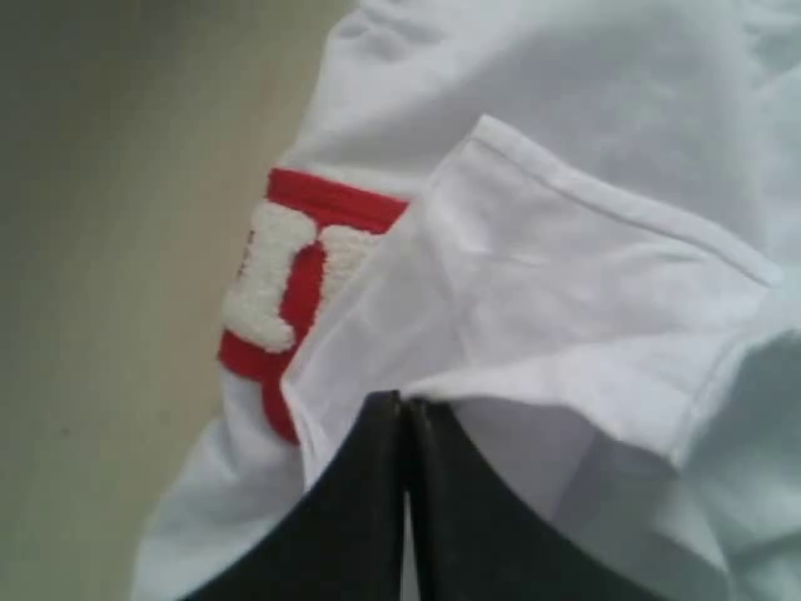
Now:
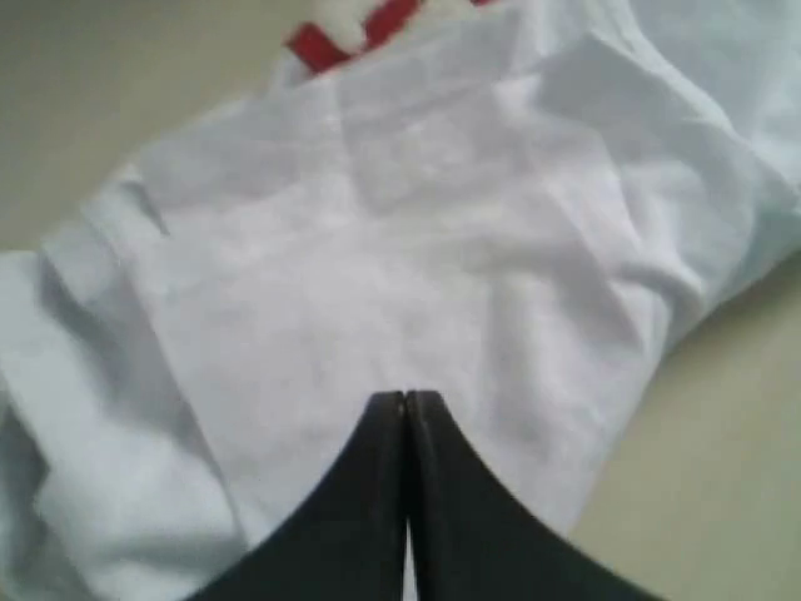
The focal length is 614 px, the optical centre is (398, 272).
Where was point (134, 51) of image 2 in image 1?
[66, 343]
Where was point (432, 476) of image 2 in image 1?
on the gripper
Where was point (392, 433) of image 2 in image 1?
on the gripper
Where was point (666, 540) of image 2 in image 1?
out of view
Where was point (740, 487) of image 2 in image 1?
out of view
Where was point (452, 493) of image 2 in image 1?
on the gripper
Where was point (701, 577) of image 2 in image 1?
out of view
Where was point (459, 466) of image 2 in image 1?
on the gripper
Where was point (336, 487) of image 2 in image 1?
on the gripper
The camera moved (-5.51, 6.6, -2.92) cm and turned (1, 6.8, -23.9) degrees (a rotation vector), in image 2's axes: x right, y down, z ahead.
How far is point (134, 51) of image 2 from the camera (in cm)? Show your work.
Same point in image 1: (66, 343)
Lens distortion: small
With the camera's turn undone = (66, 343) rotated by (-1, -6.8, 23.9) degrees = (-36, 192)
Parallax in x = -36 − 134 = -170 px
Pixels from centre = -36 − 398 = -434 px
Depth = (focal length × move right − pixels from centre × move ahead) / parallax = (614 × (-5.51) − (-434) × (-2.92)) / (-170) = (-3383.14 − 1267.28) / (-170) = -4650.42 / (-170) = 27.4 cm
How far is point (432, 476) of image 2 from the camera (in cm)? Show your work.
Same point in image 1: it moves with the camera, so can't triangulate
Estimated depth ≈ 8.5 cm
